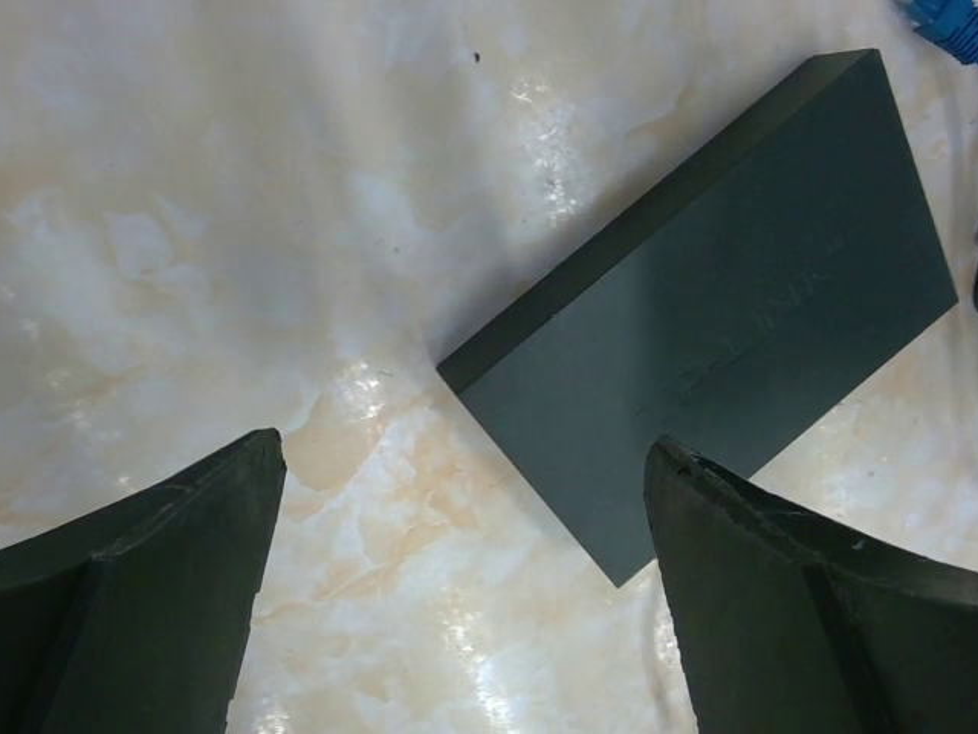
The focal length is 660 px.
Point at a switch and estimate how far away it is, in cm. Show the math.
Location: (715, 321)
Endpoints: (526, 478), (911, 157)
Size in the image = sqrt((911 - 526)**2 + (478 - 157)**2) = 501 px
True size ~ 15.7 cm
Depth = focal length * true size / size in the image = 660 * 15.7 / 501 = 20.7 cm
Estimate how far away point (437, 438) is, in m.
0.218
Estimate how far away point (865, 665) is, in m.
0.068
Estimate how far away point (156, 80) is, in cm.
16.3
